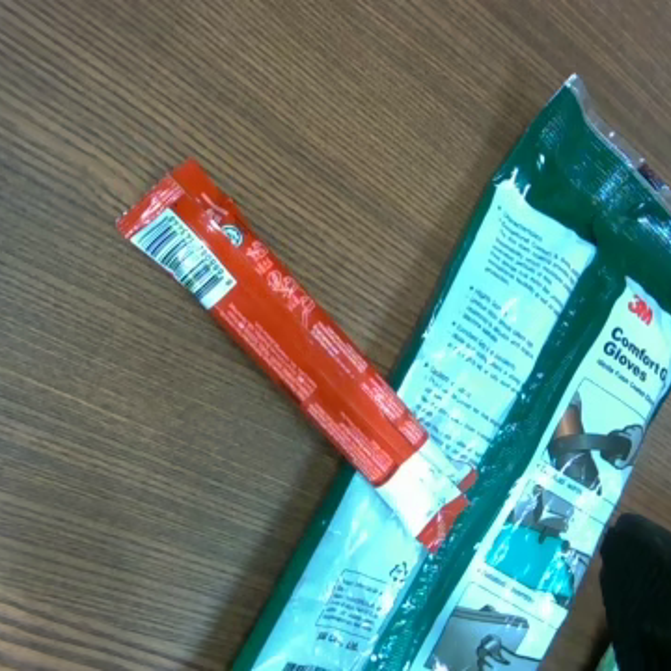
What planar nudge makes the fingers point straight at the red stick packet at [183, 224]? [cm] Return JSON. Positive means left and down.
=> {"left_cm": 3.5, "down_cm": -1.9}
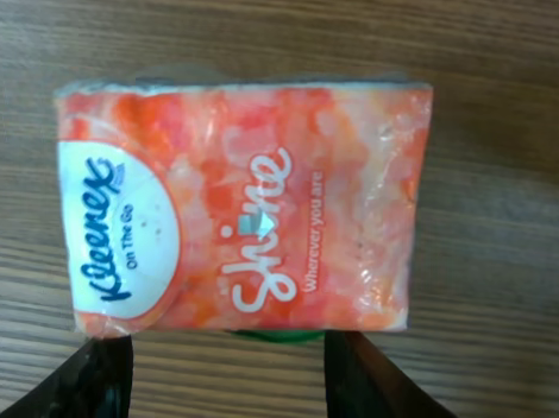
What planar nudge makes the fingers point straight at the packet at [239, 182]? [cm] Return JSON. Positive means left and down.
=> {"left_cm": -0.2, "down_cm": -4.6}
